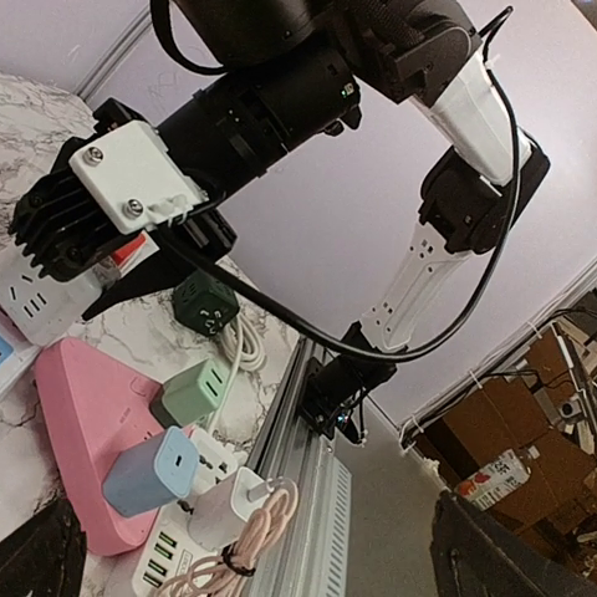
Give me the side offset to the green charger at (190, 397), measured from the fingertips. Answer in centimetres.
Left 4.3 cm

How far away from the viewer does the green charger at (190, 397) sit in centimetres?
About 27.4 cm

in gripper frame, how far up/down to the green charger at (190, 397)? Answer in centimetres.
Down 8.1 cm

